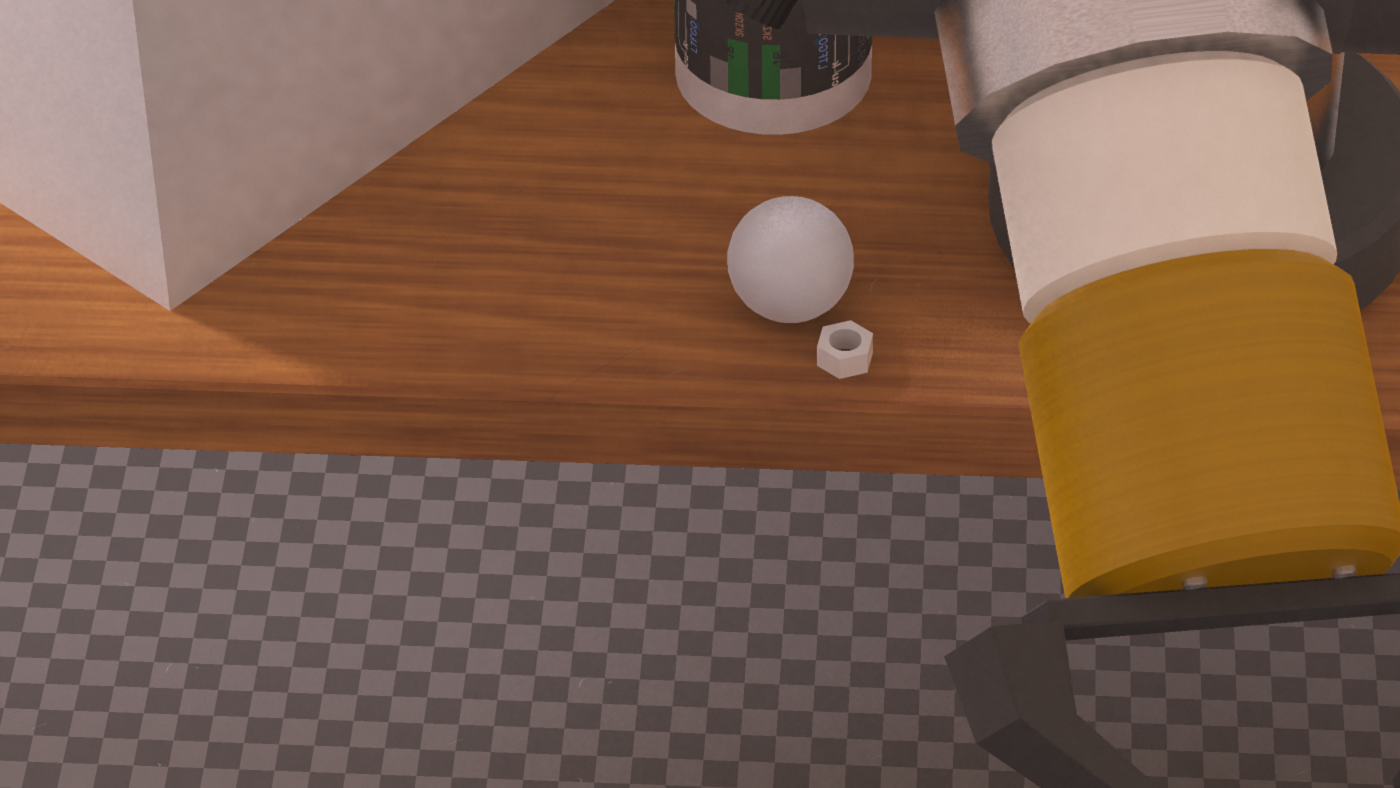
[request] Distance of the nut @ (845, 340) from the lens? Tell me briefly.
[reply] The nut @ (845, 340) is at a depth of 4.7 ft.
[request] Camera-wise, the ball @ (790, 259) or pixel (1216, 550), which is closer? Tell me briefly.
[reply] Between the ball @ (790, 259) and pixel (1216, 550), the one closer to the camera is pixel (1216, 550).
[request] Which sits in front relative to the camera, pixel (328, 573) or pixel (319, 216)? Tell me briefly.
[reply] The nearer to the camera, of pixel (328, 573) and pixel (319, 216), is pixel (319, 216).
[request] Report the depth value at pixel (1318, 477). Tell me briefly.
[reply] Pixel (1318, 477) lies at roughly 3.0 ft from the camera.
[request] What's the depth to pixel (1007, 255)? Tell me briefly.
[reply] Measured from the camera, pixel (1007, 255) is 4.8 ft away.
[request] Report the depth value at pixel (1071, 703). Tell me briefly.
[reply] From the viewpoint of this photo, pixel (1071, 703) is 2.9 ft away.
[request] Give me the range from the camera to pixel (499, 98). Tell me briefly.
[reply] Pixel (499, 98) sits 5.0 ft from the camera.
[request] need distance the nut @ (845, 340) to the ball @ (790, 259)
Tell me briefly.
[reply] The real-world distance between the nut @ (845, 340) and the ball @ (790, 259) is approximately 0.1 ft.
